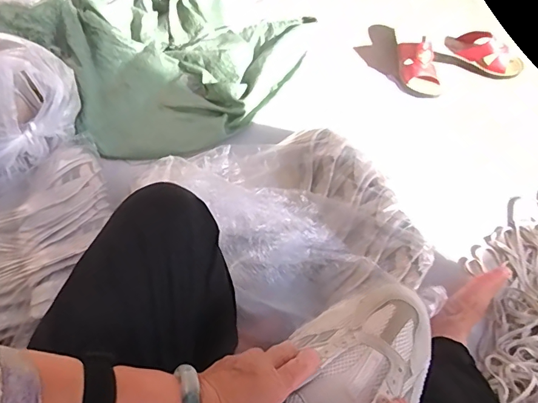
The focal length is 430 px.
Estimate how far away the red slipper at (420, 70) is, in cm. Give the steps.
Opposite edges: (411, 42), (424, 97)
Real size across the line of sight ≈ 13.9 cm
Apparent size = √((424 - 411)² + (97 - 42)²) = 57 px
Depth = focal length × real size / apparent size = 430 × 13.9 / 57 = 104.9 cm
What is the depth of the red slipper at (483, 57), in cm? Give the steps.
Opposite edges: (445, 37), (518, 74)
Real size across the line of sight ≈ 20.3 cm
Apparent size = √((518 - 445)² + (74 - 37)²) = 82 px
Depth = focal length × real size / apparent size = 430 × 20.3 / 82 = 106.5 cm
